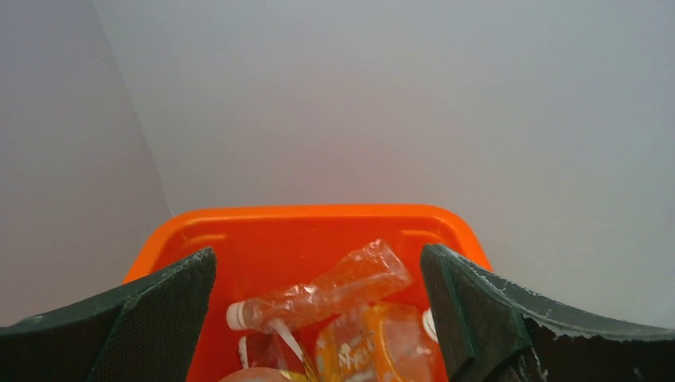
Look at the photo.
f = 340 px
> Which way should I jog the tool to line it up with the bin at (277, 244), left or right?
Confirmed: left.
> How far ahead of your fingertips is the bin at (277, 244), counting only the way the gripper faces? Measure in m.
The bin at (277, 244) is 0.116 m ahead.
